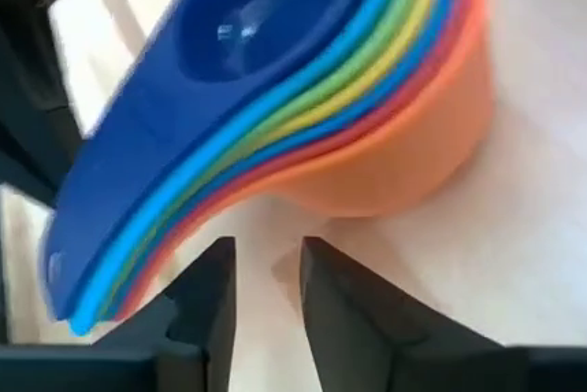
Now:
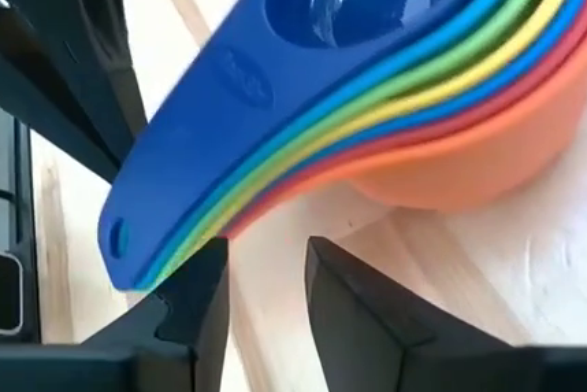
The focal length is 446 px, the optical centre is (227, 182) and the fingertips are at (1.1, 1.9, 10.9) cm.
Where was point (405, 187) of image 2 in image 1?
[334, 195]
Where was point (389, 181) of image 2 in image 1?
[310, 192]
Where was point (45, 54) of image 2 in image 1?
out of view
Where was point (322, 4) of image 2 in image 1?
[232, 39]
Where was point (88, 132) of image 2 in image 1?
[27, 165]
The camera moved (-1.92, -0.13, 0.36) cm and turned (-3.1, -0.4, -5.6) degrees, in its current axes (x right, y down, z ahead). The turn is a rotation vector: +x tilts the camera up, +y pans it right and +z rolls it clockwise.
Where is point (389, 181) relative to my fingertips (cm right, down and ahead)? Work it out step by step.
In image 1: (310, 192)
Lens distortion: small
With the camera's turn undone = (310, 192) rotated by (3.1, 0.4, 5.6) degrees = (313, 176)
Parallax in x = 313 - 389 = -76 px
Pixels from centre = 313 - 227 = 86 px
Depth = (focal length * move right - pixels from centre * move ahead) / parallax = (446 * (-1.92) - 86 * 0.36) / (-76) = (-856.32 - 30.96) / (-76) = -887.28 / (-76) = 11.7 cm
Right of the camera = (x - centre x) * depth / focal length = (389 - 227) * 11.7 / 446 = 4.2 cm
Down from the camera = (y - centre y) * depth / focal length = (181 - 182) * 11.7 / 446 = 0.0 cm
From the fingertips = (right, down, depth) - fingertips = (4.2, 0.0, 11.7) - (1.1, 1.9, 10.9) = (3.1, -1.9, 0.8) cm
Between the fingers? maybe
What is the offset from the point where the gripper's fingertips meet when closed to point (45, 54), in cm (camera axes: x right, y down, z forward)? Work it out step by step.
In image 1: out of view, so can't triangulate
Depth by eye: about 12.8 cm
Right of the camera = (x - centre x) * depth / focal length = (45 - 227) * 12.8 / 446 = -5.2 cm
Down from the camera = (y - centre y) * depth / focal length = (54 - 182) * 12.8 / 446 = -3.7 cm
From the fingertips = (right, down, depth) - fingertips = (-5.2, -3.7, 12.8) - (1.1, 1.9, 10.9) = (-6.3, -5.6, 1.9) cm
Between the fingers? no
